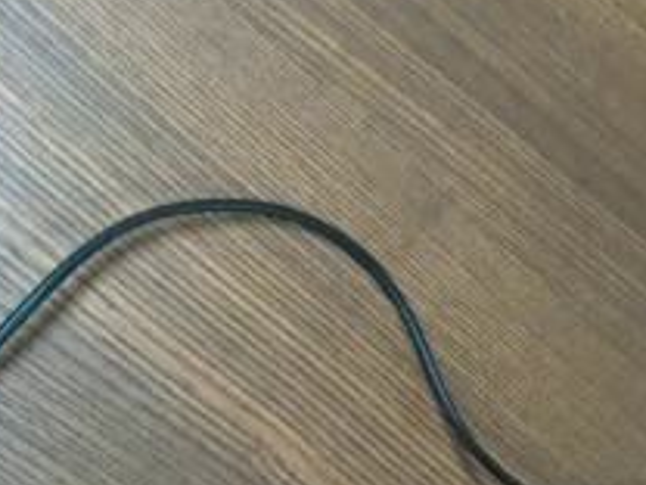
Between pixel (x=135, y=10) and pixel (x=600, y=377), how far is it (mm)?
about 174mm
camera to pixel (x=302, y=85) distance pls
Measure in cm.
about 30.4cm
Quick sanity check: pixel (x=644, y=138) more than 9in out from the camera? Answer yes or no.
yes
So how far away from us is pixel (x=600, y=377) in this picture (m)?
about 0.309m
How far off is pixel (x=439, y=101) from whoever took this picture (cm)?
about 31.7cm
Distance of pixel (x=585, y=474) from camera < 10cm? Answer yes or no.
no
